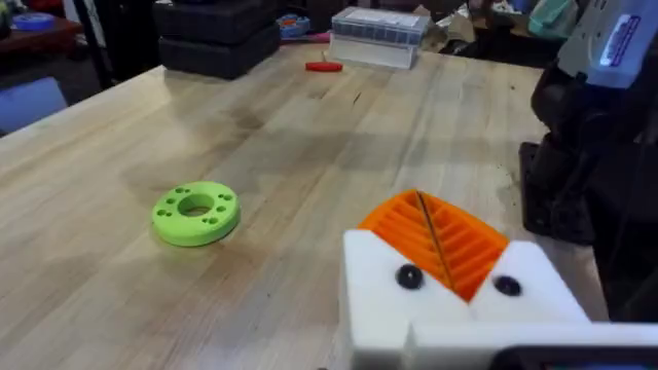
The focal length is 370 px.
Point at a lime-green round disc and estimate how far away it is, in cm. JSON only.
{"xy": [195, 216], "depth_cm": 41.1}
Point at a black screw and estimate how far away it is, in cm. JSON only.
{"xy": [412, 282], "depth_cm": 10.8}
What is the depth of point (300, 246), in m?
0.388
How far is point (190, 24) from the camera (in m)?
0.685
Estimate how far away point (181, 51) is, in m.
0.719
